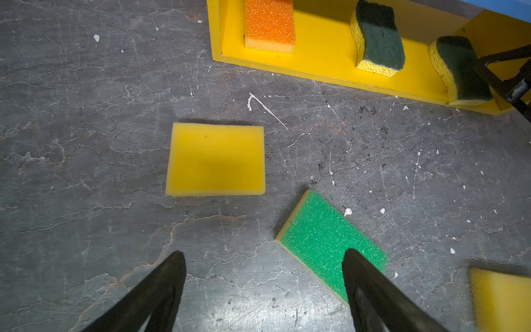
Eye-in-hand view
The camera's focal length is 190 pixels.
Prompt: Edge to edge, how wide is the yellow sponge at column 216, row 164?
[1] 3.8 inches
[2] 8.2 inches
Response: [1] 3.8 inches

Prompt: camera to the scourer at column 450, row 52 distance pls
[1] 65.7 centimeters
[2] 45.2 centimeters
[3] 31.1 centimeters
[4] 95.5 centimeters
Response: [3] 31.1 centimeters

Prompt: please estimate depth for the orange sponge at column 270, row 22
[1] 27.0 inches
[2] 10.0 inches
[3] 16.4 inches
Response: [2] 10.0 inches

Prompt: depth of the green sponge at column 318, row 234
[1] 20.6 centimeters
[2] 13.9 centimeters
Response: [1] 20.6 centimeters

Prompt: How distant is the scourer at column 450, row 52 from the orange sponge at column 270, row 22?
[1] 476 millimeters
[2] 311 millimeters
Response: [2] 311 millimeters

